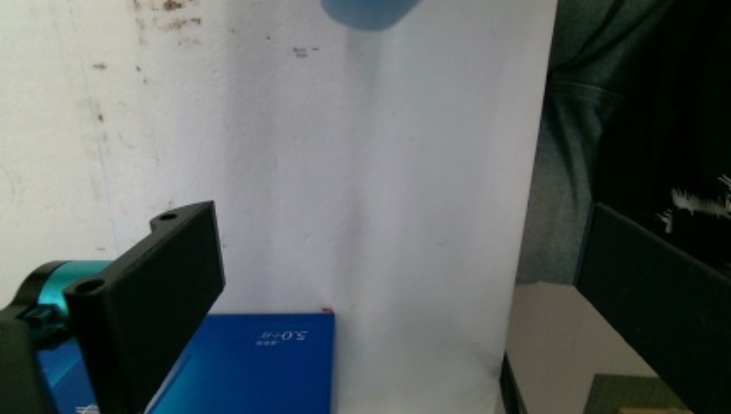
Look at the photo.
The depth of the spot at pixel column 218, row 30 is 9 inches.
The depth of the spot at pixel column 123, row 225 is 10 inches.
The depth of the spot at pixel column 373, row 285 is 11 inches.
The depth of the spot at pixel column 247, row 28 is 9 inches.
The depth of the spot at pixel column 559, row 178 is 15 inches.
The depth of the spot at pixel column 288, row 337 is 10 inches.
